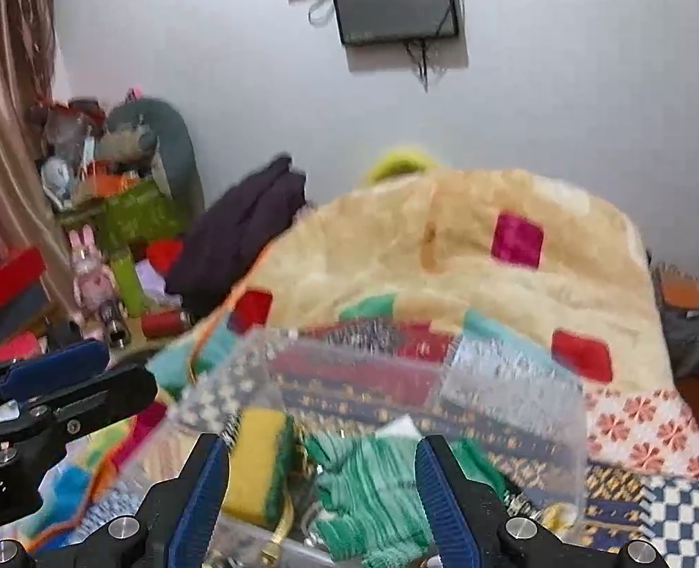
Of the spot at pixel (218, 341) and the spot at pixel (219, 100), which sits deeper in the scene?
the spot at pixel (219, 100)

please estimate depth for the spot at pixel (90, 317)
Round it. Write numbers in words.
one hundred four centimetres

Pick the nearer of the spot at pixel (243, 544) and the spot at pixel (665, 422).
the spot at pixel (243, 544)

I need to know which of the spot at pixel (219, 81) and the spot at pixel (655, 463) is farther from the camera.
the spot at pixel (219, 81)

